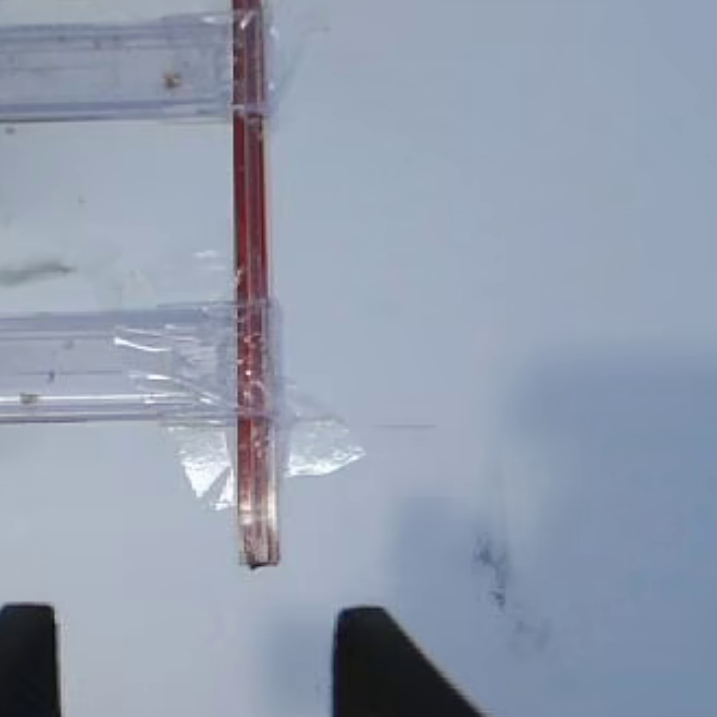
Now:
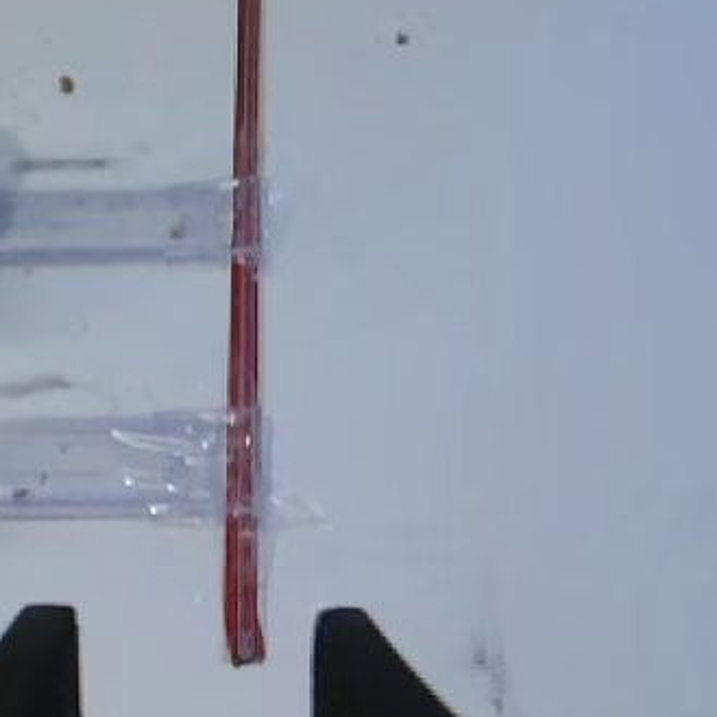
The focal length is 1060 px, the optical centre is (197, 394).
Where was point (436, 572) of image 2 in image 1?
[443, 471]
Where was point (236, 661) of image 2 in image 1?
[251, 564]
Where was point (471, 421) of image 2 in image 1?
[484, 305]
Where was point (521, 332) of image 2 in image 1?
[541, 197]
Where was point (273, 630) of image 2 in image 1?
[287, 536]
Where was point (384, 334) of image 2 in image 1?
[396, 202]
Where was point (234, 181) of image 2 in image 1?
[234, 13]
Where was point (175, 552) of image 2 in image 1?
[185, 454]
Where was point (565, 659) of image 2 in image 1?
[563, 557]
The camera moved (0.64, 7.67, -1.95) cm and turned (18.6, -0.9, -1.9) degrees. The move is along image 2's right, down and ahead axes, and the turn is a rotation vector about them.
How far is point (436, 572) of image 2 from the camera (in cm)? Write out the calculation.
In image 1: (443, 471)
Lens distortion: small
Without the rotation = (443, 471) rotated by (-18.6, 0.9, 1.9) degrees = (473, 849)
Parallax in y = 849 - 572 = 277 px
Pixels from centre = 849 - 394 = 455 px
Depth = (focal length * move down - pixels from centre * move ahead) / parallax = (1060 * 7.67 - 455 * (-1.95)) / 277 = (8130.2 - (-887.25)) / 277 = 9017.45 / 277 = 32.6 cm
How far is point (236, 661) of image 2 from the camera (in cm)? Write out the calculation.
In image 1: (251, 564)
Lens distortion: small
Without the rotation = (251, 564) rotated by (-18.6, 0.9, 1.9) degrees = (263, 953)
Parallax in y = 953 - 661 = 292 px
Pixels from centre = 953 - 394 = 559 px
Depth = (focal length * move down - pixels from centre * move ahead) / parallax = (1060 * 7.67 - 559 * (-1.95)) / 292 = (8130.2 - (-1090.05)) / 292 = 9220.25 / 292 = 31.6 cm
